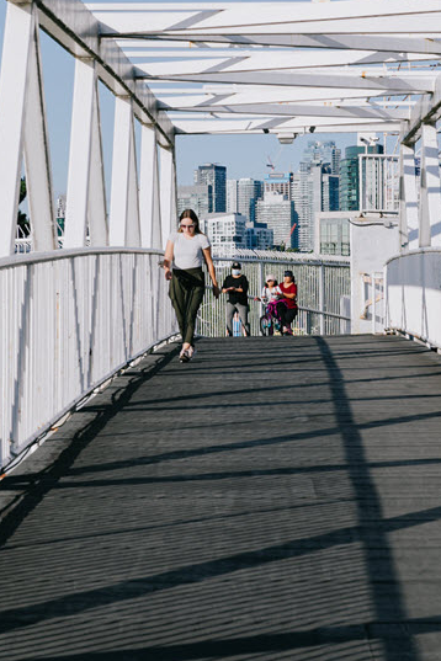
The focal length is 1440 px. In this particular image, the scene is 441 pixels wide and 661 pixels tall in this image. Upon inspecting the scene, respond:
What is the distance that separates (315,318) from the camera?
30.1 m

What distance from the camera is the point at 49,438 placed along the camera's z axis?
939 centimetres

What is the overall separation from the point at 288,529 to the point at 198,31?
1006 centimetres

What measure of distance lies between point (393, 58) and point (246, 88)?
473cm

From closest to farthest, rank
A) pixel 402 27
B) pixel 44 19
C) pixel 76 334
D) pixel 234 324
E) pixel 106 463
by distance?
1. pixel 106 463
2. pixel 76 334
3. pixel 44 19
4. pixel 402 27
5. pixel 234 324

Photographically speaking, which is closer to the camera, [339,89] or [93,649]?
[93,649]

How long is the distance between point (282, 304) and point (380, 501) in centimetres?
1906

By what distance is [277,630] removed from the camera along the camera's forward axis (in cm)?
491

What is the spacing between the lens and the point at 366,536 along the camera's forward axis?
20.8ft

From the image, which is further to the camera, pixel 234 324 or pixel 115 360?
pixel 234 324

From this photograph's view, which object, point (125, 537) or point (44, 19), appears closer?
point (125, 537)

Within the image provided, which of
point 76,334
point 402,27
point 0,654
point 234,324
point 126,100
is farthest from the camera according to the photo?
point 234,324

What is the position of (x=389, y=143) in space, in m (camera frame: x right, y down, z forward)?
(5.31, -5.86, 44.88)

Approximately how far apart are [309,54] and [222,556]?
515 inches

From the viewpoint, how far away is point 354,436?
9396 millimetres

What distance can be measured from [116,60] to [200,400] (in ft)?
21.7

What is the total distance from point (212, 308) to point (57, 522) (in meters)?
27.5

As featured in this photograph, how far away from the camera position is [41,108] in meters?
11.6

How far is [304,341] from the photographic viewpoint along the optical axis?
18573 millimetres

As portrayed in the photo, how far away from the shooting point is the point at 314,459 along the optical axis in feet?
27.6

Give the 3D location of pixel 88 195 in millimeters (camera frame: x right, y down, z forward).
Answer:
(-1322, -1350, 14328)

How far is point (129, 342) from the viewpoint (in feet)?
47.8

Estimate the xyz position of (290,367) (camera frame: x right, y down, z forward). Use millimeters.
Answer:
(696, 366, 14512)
